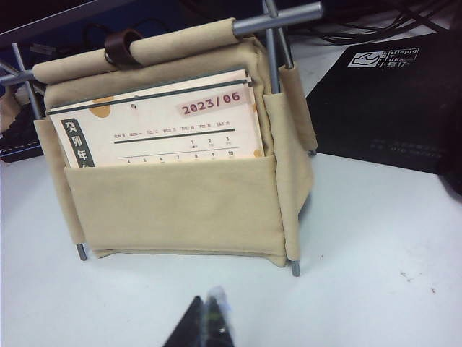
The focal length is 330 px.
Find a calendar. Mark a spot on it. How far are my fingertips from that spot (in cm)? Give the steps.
Where the fingertips would meet: at (204, 300), depth ≈ 9.6 cm
Calendar: at (203, 118), depth ≈ 20.7 cm
Forward = object depth − fingertip depth = 20.7 − 9.6 = 11.1 cm
Right of the fingertips ≈ -1.1 cm
Down from the fingertips ≈ -7.1 cm
Total distance = √(forward² + right² + down²) = √(11.1² + (-1.1)² + (-7.1)²) = 13.2 cm
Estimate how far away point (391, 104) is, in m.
0.326
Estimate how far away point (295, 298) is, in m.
0.211
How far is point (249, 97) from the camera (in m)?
0.192
